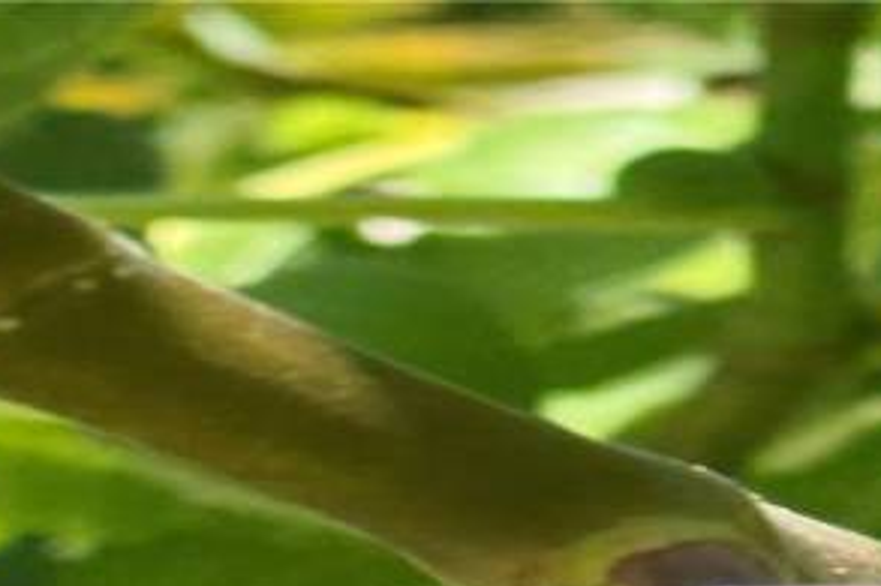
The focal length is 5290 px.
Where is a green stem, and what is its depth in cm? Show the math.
Pixel: (416, 211)
Opposite edges: (55, 199), (771, 217)
Apparent size = sqrt((771 - 55)**2 + (217 - 199)**2) = 716 px
Real size ~ 5.4 cm
Distance = focal length * real size / apparent size = 5290 * 5.4 / 716 = 39.9 cm
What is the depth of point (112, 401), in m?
0.22
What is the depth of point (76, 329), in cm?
21.9
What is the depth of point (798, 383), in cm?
41.9
